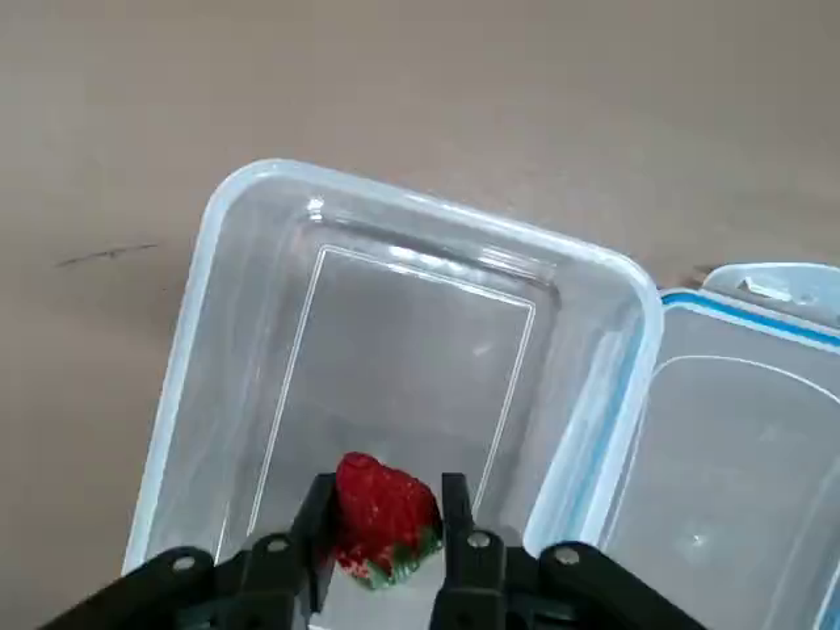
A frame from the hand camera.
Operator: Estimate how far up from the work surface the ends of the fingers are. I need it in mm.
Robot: I'd estimate 52 mm.
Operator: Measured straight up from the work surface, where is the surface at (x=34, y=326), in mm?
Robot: Its height is 0 mm.
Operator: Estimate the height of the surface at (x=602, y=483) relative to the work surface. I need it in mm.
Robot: Its height is 30 mm.
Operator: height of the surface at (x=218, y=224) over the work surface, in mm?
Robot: Its height is 67 mm.
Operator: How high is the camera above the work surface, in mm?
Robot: It's 201 mm up.
